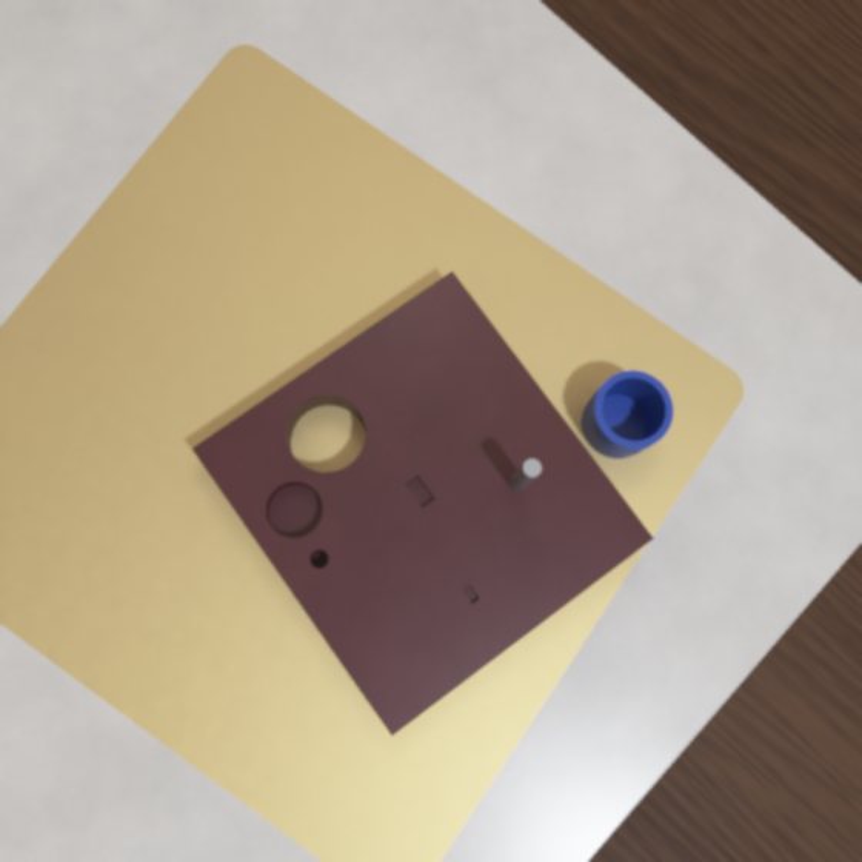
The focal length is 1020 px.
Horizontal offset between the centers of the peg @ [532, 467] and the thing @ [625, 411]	3 in
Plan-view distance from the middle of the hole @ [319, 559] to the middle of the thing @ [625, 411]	8 in
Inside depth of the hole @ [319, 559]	1 in
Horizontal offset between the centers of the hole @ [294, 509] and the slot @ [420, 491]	3 in
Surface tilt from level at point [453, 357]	0°
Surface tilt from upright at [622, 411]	90°
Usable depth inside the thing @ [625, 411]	2 in
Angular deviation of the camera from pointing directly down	11°
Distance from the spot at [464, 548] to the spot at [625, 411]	6 in
